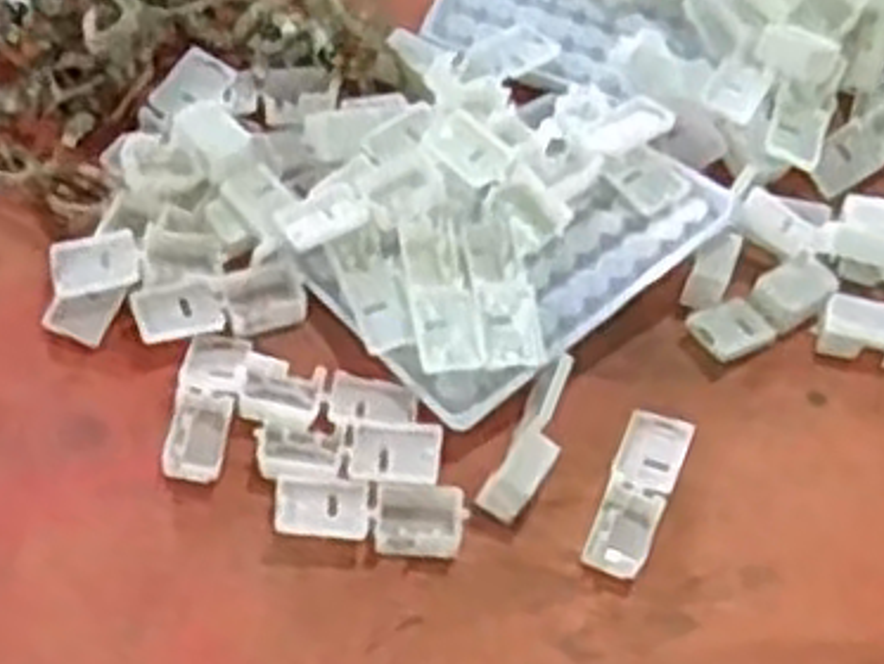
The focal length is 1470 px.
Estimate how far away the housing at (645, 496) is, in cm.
44.4
